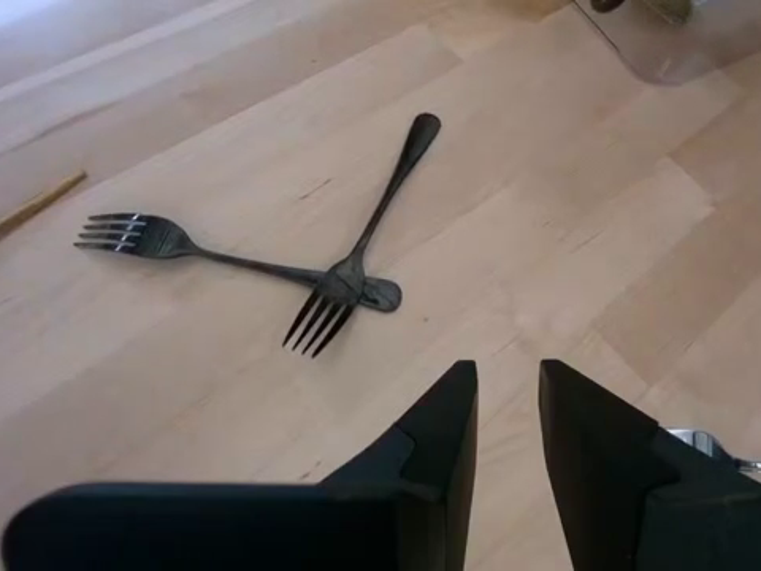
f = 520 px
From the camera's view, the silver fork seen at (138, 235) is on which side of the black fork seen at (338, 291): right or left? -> left
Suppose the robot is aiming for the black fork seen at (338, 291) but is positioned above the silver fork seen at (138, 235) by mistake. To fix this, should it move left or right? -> right
